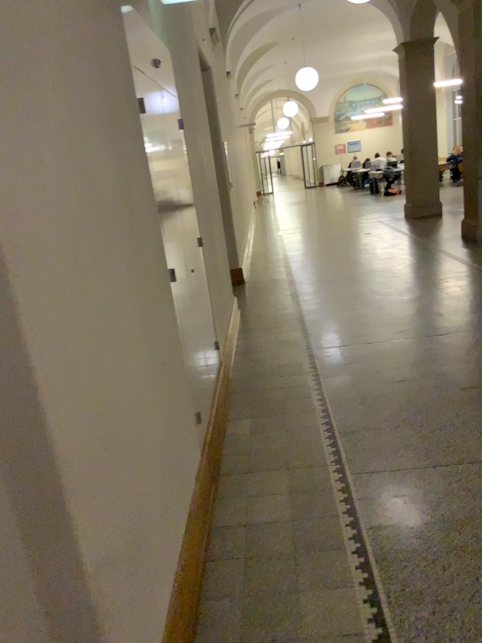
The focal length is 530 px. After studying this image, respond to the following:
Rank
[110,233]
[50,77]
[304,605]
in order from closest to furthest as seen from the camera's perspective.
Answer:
1. [50,77]
2. [110,233]
3. [304,605]

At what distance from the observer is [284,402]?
3.45m

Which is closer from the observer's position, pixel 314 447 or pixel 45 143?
pixel 45 143

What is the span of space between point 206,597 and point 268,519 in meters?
0.48

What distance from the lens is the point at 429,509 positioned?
2.25 meters

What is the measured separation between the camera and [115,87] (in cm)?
186

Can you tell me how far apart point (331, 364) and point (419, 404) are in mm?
868

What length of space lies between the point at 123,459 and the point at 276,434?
5.64 feet

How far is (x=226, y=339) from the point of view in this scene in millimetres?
3779

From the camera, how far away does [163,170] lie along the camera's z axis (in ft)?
8.92

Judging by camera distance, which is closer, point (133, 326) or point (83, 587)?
point (83, 587)

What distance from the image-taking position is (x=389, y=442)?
2.80 m

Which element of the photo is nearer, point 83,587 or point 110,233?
point 83,587

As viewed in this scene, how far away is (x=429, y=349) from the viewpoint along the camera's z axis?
3.97 metres

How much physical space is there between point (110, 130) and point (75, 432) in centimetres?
103

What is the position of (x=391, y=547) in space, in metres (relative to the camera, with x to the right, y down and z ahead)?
(0.59, 0.90, 2.06)

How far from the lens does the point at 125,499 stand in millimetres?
1419

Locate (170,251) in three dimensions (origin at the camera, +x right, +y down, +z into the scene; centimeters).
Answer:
(-33, -30, 254)

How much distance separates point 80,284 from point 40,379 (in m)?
0.31

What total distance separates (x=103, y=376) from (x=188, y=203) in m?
1.59

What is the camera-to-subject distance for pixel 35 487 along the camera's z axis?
1.05 m

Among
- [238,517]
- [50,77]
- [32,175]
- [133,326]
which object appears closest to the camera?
[32,175]

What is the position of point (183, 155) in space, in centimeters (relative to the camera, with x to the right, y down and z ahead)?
(-31, -86, 289)
